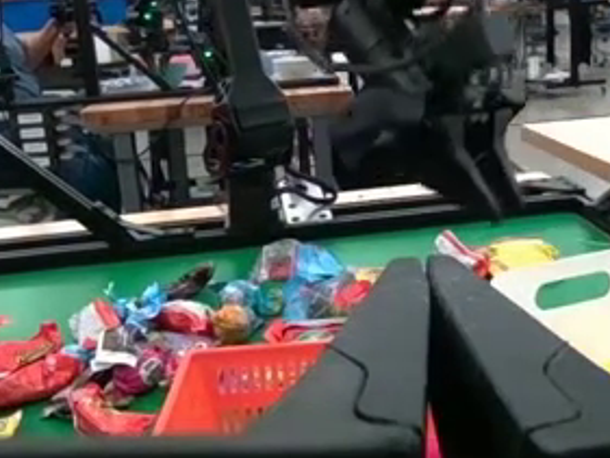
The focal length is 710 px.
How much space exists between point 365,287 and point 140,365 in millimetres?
208

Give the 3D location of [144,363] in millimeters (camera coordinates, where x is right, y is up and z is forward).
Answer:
(-108, -90, 492)

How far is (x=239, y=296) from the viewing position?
58.8 cm

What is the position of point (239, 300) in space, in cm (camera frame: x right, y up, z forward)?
(-5.2, -5.8, 58.6)

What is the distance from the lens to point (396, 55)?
507 mm

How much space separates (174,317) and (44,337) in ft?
0.318

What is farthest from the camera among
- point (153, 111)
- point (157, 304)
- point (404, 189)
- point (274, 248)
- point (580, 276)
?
point (153, 111)

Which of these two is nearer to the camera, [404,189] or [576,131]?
[404,189]

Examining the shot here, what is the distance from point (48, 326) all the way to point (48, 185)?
0.729ft

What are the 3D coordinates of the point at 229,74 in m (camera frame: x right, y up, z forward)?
(-0.077, 0.159, 0.723)

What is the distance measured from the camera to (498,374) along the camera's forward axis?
0.069m

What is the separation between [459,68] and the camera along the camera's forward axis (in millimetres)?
483

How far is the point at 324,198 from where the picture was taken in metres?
0.795

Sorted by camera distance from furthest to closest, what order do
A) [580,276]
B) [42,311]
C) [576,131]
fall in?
[576,131] > [42,311] > [580,276]

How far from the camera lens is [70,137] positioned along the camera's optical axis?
232.9 centimetres

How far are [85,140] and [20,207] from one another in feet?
1.777

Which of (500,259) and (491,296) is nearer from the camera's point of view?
(491,296)

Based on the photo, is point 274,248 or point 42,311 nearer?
point 42,311

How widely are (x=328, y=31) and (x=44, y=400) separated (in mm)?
339

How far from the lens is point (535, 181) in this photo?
2.742ft

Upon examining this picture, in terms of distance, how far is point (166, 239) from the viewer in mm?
766

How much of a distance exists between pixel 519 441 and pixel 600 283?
430 millimetres

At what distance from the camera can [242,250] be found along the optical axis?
0.759 metres
